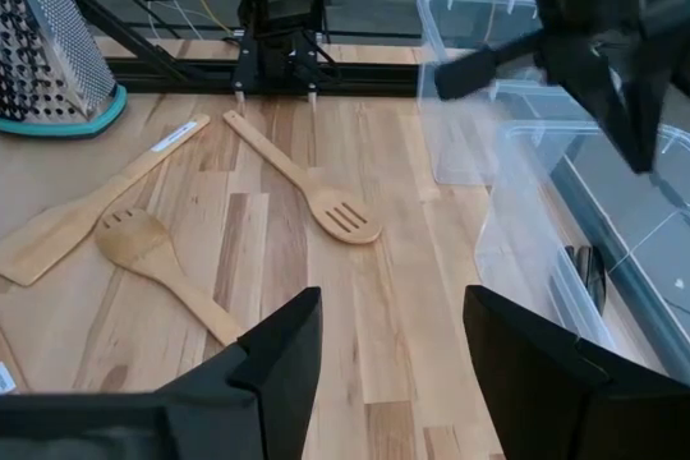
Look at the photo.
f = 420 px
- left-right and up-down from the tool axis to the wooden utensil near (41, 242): 33 centimetres to the left, 10 centimetres down.
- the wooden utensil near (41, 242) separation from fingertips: 44 centimetres.
